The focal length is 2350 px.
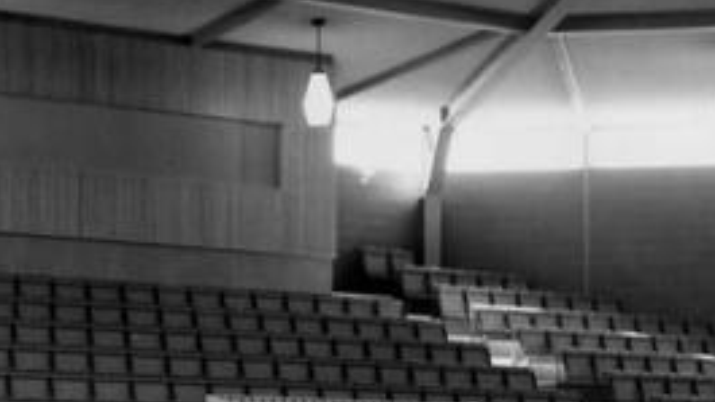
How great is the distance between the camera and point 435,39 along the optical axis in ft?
74.3

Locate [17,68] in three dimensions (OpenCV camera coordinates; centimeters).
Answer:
(-303, -118, 2114)

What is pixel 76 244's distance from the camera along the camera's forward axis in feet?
70.0

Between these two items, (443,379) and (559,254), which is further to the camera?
(559,254)

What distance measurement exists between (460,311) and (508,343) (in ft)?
3.38

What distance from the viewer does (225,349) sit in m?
20.0

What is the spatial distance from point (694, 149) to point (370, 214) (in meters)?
3.53

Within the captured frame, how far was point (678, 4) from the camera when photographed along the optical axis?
71.7ft

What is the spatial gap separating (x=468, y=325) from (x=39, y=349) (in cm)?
590

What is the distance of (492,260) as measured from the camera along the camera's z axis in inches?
995

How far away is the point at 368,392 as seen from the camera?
63.9 feet

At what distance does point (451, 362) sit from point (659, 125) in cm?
514

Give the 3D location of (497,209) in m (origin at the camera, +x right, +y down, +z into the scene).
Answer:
(1.52, 0.09, 25.42)

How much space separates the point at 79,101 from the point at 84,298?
2.06 m

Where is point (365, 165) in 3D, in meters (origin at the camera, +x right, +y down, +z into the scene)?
(0.09, -0.37, 25.00)

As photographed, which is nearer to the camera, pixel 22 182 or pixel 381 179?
pixel 22 182

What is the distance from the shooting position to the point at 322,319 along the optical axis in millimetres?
21394

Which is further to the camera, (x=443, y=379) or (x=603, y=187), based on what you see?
(x=603, y=187)

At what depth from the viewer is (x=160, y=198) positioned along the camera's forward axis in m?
21.9

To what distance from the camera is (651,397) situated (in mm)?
21271

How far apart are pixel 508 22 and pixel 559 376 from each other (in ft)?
10.9
